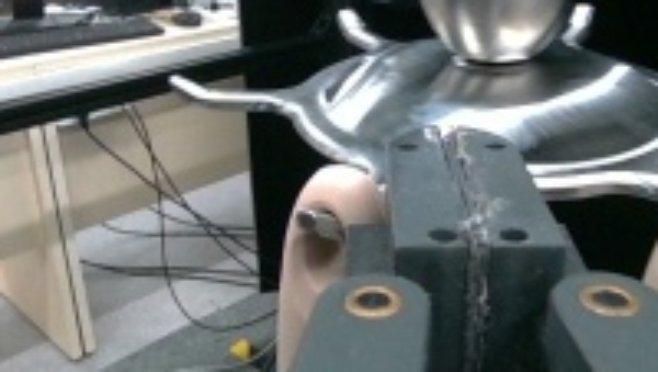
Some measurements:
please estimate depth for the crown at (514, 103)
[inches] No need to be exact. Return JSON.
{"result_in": 5}
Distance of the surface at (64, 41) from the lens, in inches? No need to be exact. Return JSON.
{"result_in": 62}
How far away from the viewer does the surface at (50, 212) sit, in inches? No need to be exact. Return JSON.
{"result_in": 63}
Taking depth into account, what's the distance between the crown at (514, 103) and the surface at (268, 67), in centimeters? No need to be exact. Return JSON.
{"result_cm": 122}
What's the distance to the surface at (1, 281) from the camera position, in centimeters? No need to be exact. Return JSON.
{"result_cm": 198}
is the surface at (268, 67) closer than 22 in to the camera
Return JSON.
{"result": false}
